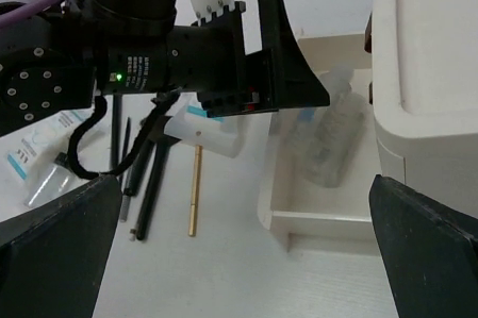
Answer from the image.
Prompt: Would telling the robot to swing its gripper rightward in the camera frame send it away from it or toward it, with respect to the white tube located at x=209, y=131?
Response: away from it

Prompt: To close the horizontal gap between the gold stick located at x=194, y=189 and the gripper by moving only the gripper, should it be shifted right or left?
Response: left

